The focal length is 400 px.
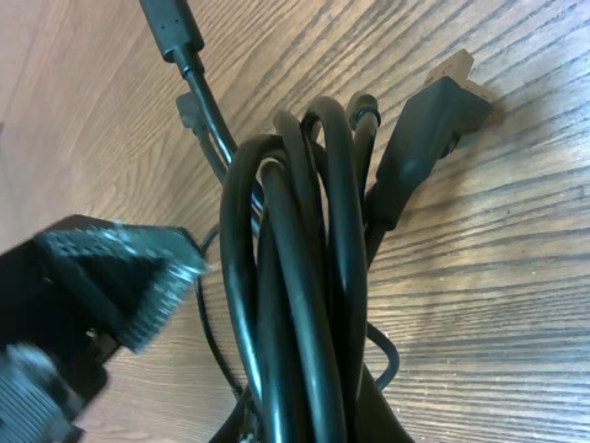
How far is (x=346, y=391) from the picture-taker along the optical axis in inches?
2.58

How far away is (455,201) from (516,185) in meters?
0.027

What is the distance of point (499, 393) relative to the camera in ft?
0.562

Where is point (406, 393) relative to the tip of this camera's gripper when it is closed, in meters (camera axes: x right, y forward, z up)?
(0.052, 0.114, -0.057)

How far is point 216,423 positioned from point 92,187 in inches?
12.10

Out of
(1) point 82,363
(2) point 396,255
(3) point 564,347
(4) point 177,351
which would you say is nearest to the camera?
(3) point 564,347

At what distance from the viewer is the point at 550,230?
0.147 metres

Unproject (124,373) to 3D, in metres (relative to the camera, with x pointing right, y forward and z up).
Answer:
(-0.213, 0.519, -0.191)

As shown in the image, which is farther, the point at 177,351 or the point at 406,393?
the point at 177,351

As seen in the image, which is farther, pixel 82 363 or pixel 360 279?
pixel 82 363

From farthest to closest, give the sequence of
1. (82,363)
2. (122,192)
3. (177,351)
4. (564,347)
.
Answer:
(122,192), (177,351), (82,363), (564,347)

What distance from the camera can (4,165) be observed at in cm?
81.5

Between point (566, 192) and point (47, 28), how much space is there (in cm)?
60.4

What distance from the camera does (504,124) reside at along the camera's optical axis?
0.153 m

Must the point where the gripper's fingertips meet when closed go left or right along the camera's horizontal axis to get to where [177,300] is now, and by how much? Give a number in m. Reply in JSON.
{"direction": "left", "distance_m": 0.052}

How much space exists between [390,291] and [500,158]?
0.284 ft

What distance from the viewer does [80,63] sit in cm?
45.9

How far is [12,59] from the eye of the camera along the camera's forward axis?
606 millimetres

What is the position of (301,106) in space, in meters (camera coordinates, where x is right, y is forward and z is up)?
(0.004, 0.229, 0.066)

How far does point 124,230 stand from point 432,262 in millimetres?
133

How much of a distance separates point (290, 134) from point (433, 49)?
117mm

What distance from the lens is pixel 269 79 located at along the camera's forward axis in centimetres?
24.5

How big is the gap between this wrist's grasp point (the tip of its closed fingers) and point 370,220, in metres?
0.042

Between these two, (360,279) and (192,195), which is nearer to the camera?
(360,279)

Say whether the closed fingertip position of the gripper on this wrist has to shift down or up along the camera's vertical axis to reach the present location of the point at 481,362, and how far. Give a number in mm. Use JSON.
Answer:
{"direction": "down", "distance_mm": 30}

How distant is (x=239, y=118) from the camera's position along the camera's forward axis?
272mm

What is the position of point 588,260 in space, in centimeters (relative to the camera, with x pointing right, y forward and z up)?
(10.9, 13.9, -1.4)
